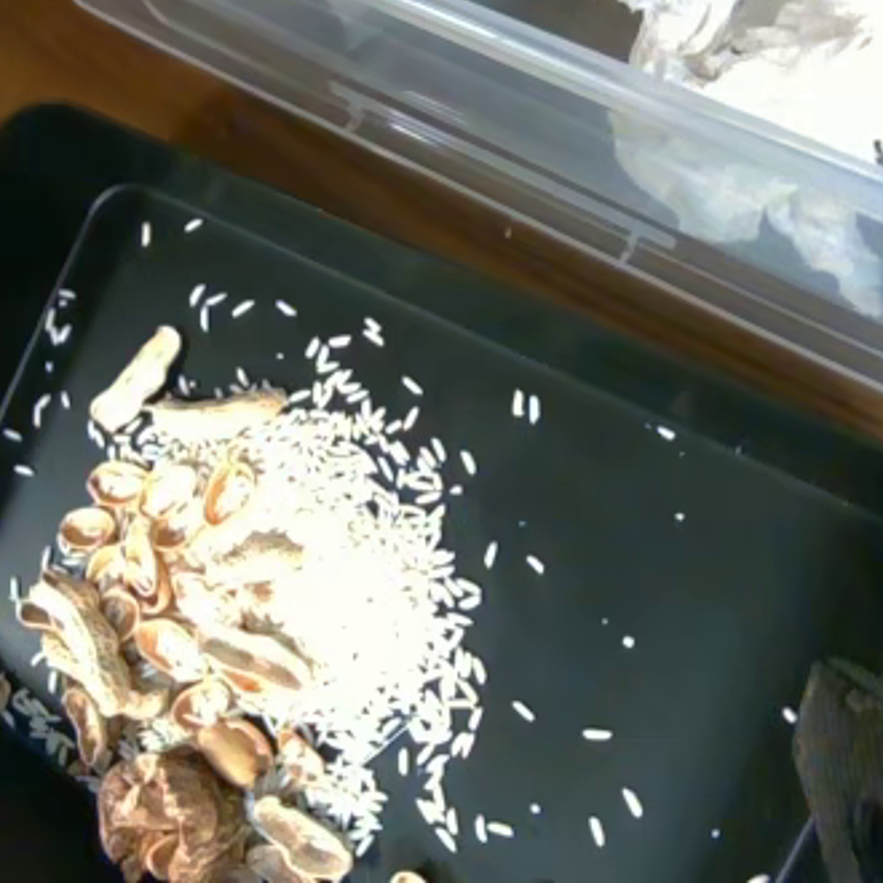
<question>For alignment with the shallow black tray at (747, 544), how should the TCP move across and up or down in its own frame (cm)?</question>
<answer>8.6 centimeters right, 4.7 centimeters down</answer>
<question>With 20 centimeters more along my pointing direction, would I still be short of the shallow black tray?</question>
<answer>Nope</answer>
